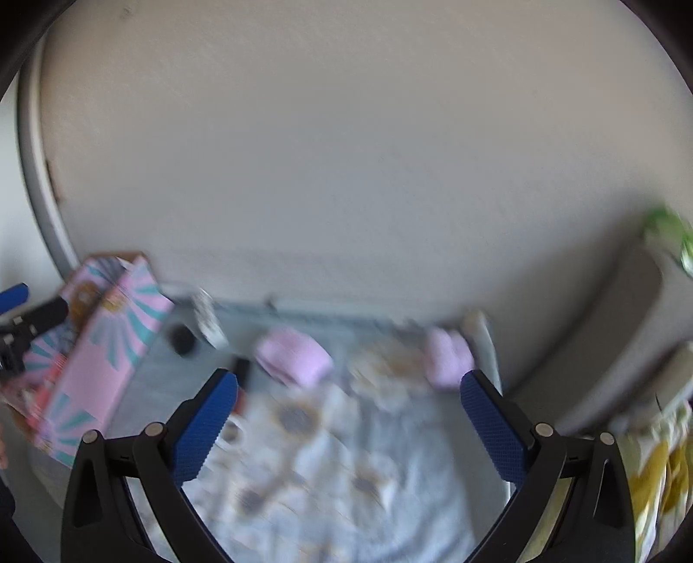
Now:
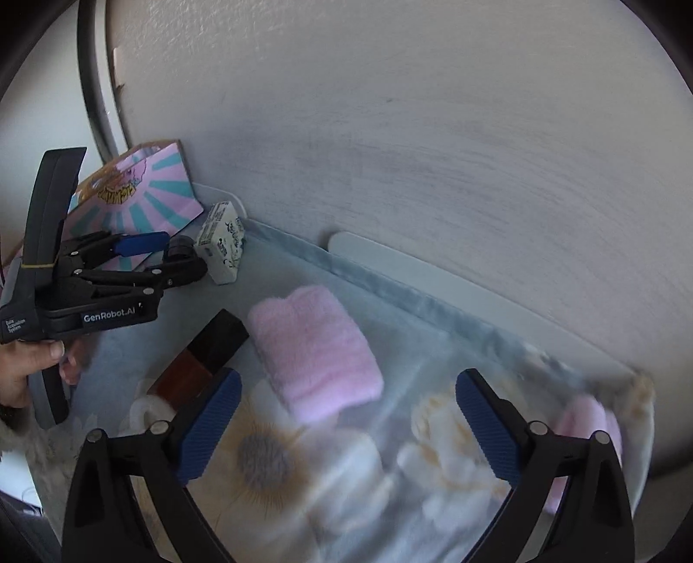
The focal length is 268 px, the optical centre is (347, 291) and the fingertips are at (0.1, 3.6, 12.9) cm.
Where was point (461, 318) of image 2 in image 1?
[355, 320]
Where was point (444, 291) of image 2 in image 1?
[342, 310]
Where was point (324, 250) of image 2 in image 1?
[270, 308]
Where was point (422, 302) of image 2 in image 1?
[332, 319]
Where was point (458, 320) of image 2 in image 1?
[354, 322]
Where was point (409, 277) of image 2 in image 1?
[322, 309]
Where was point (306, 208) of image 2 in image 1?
[252, 287]
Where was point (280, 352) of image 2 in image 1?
[284, 361]
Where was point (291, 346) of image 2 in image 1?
[288, 356]
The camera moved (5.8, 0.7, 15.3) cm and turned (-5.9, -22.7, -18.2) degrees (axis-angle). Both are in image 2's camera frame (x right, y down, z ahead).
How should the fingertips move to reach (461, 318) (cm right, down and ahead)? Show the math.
In image 1: (355, 320)
Lens distortion: small
Corrected for the turn = (355, 320) rotated by (5.9, 22.7, 18.2) degrees = (460, 313)
Parallax in y = 313 - 318 = -5 px, too small to triangulate
Depth by eye ≈ 16.2 cm
Right of the camera ≈ 7.4 cm
Down from the camera ≈ 1.8 cm
From the fingertips = (right, down, depth) - fingertips = (7.4, 1.8, 16.2) - (0.1, 3.6, 12.9) = (7.3, -1.8, 3.3) cm
If I closed now, would that point be between the fingertips? no
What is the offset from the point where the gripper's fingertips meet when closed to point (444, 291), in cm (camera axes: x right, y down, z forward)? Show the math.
In image 1: (342, 310)
Lens distortion: small
Corrected for the turn = (342, 310) rotated by (5.9, 22.7, 18.2) degrees = (450, 298)
Parallax in y = 298 - 291 = 7 px, too small to triangulate
Depth by eye ≈ 16.4 cm
Right of the camera ≈ 6.3 cm
Down from the camera ≈ 0.0 cm
From the fingertips = (right, down, depth) - fingertips = (6.3, 0.0, 16.4) - (0.1, 3.6, 12.9) = (6.2, -3.6, 3.5) cm
If I closed now, would that point be between the fingertips? no
